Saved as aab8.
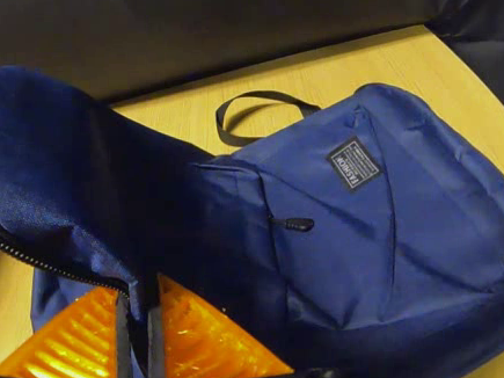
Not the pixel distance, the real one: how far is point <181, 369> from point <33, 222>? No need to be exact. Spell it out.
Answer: Sixty-nine millimetres.
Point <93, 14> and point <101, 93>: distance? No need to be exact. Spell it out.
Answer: One hundred forty-four millimetres.
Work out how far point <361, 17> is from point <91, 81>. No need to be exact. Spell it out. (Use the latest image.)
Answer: Three hundred eighty-two millimetres.
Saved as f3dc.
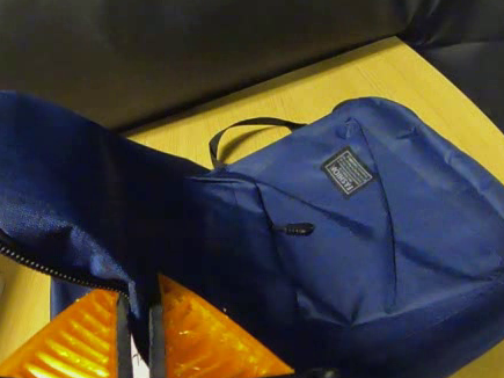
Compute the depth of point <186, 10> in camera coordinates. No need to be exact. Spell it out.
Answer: Three hundred seventy-seven millimetres.
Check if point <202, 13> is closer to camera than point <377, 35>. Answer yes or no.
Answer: Yes.
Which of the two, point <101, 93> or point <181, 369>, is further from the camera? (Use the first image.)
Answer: Point <101, 93>.
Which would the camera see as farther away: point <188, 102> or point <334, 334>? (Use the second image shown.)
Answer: Point <188, 102>.
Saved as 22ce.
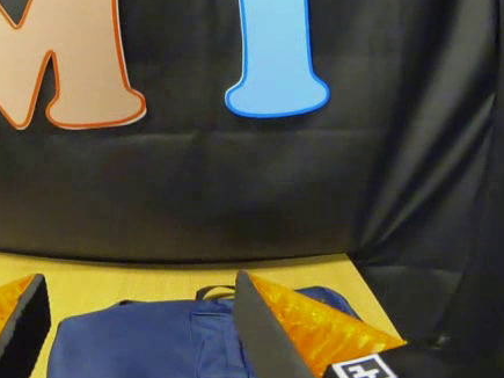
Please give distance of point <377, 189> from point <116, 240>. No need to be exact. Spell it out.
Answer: Five hundred forty-five millimetres.
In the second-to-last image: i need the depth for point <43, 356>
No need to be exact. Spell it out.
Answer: Eighty-five millimetres.
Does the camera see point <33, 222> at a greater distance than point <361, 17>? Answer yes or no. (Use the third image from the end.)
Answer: No.
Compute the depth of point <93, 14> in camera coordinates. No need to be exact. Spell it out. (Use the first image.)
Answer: Three hundred fifty-seven millimetres.
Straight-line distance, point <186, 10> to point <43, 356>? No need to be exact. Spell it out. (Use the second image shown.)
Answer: Four hundred eleven millimetres.
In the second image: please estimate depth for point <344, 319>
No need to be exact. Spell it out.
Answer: Two hundred fifty-three millimetres.
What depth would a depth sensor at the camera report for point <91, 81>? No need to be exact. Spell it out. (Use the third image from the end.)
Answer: Four hundred forty-nine millimetres.
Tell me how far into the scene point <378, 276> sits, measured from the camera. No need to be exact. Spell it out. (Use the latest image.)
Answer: Nine hundred three millimetres.
